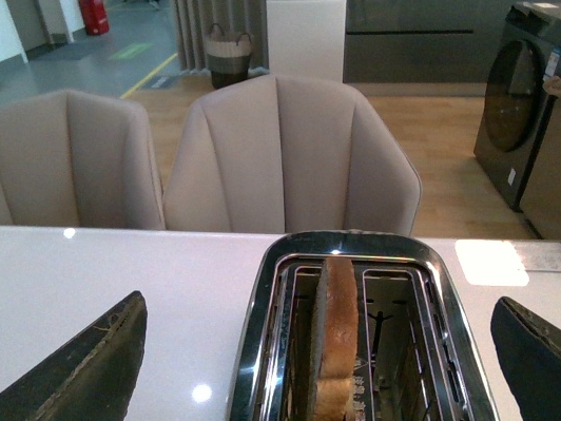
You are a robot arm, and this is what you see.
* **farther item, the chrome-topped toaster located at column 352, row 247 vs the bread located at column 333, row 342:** the chrome-topped toaster
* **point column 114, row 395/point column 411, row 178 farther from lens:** point column 411, row 178
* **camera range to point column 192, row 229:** 79.0 cm
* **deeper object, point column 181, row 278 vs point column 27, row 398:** point column 181, row 278
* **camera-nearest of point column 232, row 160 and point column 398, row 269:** point column 398, row 269
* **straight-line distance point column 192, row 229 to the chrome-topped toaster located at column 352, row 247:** 49.2 cm
